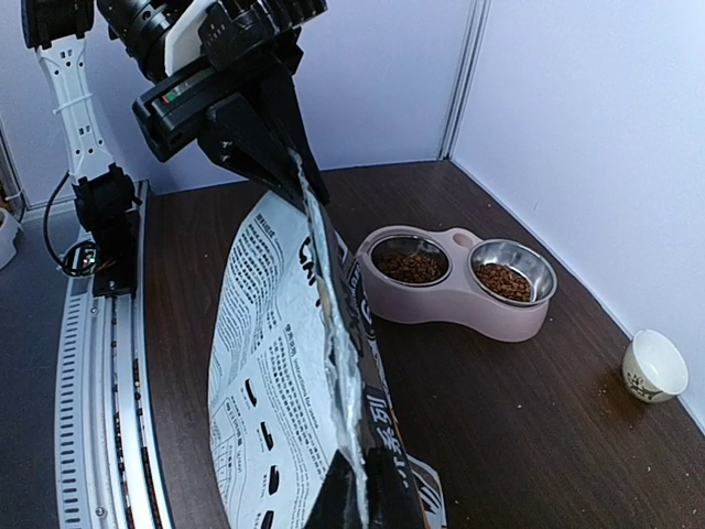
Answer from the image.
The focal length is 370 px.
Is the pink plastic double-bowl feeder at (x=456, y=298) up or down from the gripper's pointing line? It's down.
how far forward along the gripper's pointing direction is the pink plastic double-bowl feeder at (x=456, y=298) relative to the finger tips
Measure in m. 0.365 m from the fingertips.
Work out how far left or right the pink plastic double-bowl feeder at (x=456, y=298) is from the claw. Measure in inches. It comes to 5.1 in right.
